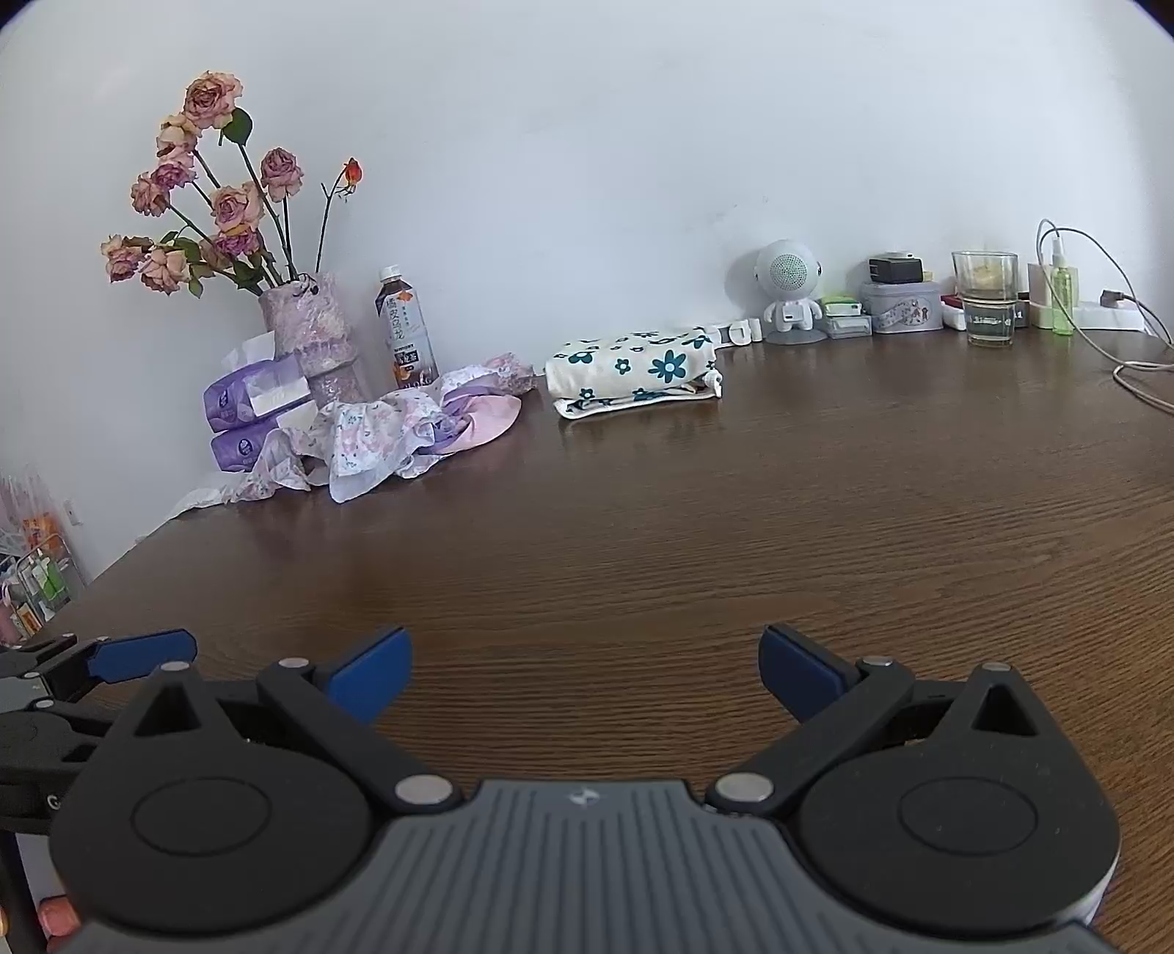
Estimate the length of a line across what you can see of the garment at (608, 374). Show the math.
Real span ≈ 15.9 cm
Opposite edges: (547, 383), (715, 359)
Span in the image = sqrt((715 - 547)^2 + (383 - 359)^2) = 170 px
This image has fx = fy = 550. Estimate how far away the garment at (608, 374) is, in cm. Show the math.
Depth = focal length * real span / span in the image = 550 * 15.9 / 170 = 51.4 cm
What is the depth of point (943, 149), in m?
0.54
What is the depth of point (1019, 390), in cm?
35.9
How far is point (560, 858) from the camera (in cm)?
4.5
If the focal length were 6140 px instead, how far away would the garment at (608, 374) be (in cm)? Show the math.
Depth = focal length * real span / span in the image = 6140 * 15.9 / 170 = 574.3 cm
